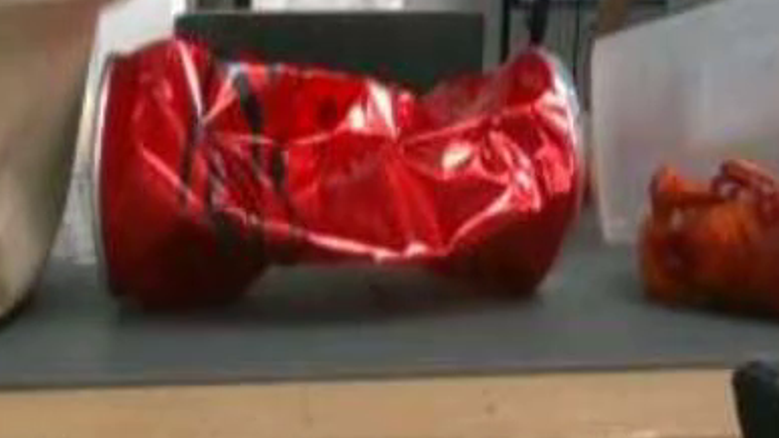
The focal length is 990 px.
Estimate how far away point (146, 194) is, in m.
0.257
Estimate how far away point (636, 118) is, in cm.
33.6
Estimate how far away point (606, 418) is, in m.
0.200
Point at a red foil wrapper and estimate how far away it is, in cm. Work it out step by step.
Position in the image: (243, 168)
Endpoints: (95, 174), (586, 174)
Size in pixels = 586 - 95 = 491 px
Actual size ≈ 13.1 cm
Depth = focal length × actual size / size in pixels = 990 × 13.1 / 491 = 26.4 cm
